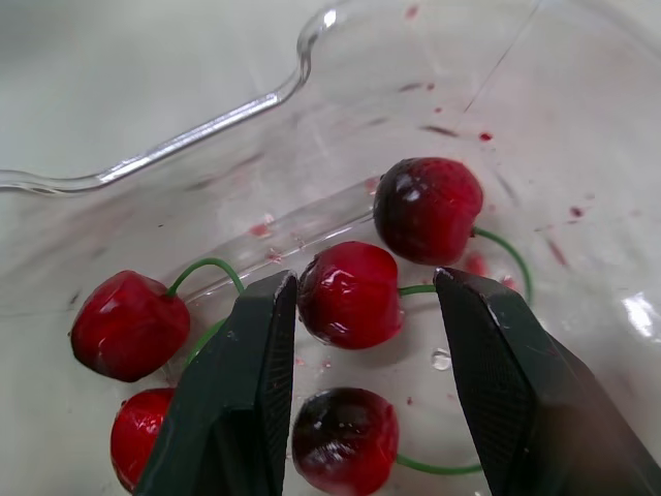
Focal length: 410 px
Input: To centre the thin stem @ (x=478, y=231) in the photo, should the thin stem @ (x=478, y=231) be slid left or right, as seen from the camera?
1. right
2. left
Output: 2
Input: Hit the thin stem @ (x=478, y=231) sideways toward the nearest side edge of the frame. Which way is that, left or right?
1. left
2. right
Output: 2
